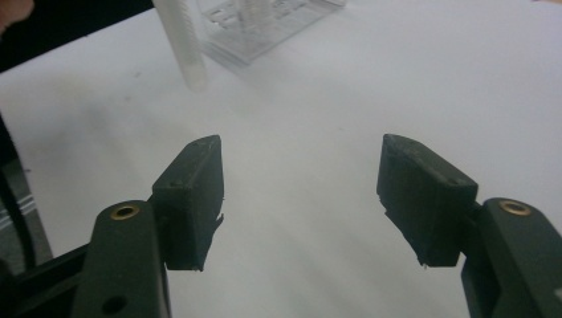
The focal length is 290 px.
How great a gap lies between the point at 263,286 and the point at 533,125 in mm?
222

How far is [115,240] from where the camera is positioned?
0.197 feet

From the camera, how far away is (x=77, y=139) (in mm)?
260

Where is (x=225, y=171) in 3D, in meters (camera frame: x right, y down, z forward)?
(-0.041, 0.010, 0.217)

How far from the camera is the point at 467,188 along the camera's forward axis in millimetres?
69

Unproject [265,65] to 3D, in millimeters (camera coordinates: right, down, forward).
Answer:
(-15, -96, 297)

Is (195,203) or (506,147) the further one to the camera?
(506,147)

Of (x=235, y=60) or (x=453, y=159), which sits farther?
(x=235, y=60)

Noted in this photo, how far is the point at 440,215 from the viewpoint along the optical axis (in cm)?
7.3

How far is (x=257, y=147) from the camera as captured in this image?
0.745 ft

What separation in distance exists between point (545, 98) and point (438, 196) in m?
0.231

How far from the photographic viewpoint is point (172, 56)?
33.3 centimetres

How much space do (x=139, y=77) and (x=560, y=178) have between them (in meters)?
0.369

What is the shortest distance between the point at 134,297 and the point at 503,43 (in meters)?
0.352

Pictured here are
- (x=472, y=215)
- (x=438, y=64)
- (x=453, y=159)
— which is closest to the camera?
(x=472, y=215)

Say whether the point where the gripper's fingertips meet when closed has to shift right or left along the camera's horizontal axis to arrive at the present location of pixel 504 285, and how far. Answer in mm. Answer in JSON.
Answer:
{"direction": "right", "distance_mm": 34}

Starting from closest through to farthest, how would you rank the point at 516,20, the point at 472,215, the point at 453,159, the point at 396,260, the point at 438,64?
the point at 472,215 → the point at 396,260 → the point at 453,159 → the point at 438,64 → the point at 516,20

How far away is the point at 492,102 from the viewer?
22.7 cm

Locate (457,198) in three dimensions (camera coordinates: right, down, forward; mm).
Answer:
(44, 10, 70)

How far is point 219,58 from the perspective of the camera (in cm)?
31.6

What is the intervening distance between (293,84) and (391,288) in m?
0.190

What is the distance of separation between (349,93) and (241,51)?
0.123 meters

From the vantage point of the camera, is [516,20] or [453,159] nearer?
[453,159]

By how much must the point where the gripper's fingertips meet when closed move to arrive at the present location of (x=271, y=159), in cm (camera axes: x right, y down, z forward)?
(-1.6, -0.6, 10.6)

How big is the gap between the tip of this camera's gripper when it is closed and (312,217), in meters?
0.079

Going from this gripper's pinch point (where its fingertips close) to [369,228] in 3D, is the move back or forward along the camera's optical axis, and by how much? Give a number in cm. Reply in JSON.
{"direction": "forward", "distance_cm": 6.3}

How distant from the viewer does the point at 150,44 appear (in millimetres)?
357
